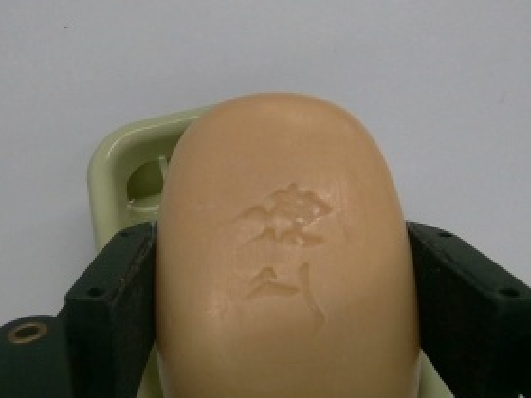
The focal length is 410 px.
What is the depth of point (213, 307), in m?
0.07
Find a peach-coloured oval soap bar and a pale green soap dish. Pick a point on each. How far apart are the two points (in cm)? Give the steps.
Peach-coloured oval soap bar: pixel (289, 321), depth ~ 7.3 cm
Pale green soap dish: pixel (131, 156), depth ~ 14.3 cm
Offset in the image plane ~ 6.2 cm
Depth offset = 14.3 - 7.3 = 7.0 cm
Straight-line distance = sqrt(offset in the image plane**2 + depth offset**2) = sqrt(6.2**2 + 7.0**2) = 9.4 cm
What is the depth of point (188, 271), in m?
0.08
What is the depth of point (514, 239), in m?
0.16
